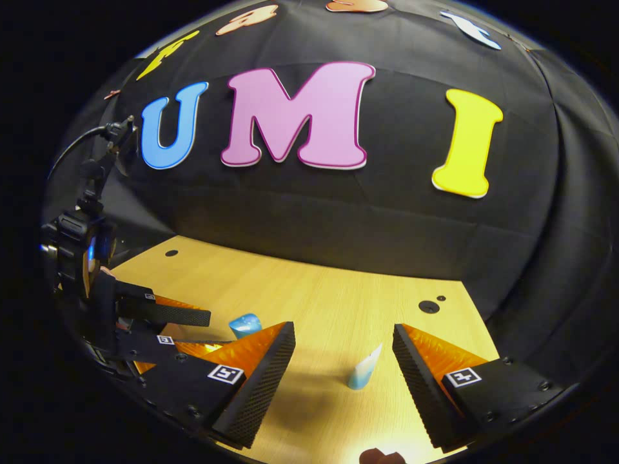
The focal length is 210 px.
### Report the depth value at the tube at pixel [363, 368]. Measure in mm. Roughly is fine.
202 mm

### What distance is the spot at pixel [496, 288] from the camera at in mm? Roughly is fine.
463 mm

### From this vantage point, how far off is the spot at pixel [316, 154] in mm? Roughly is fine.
432 mm

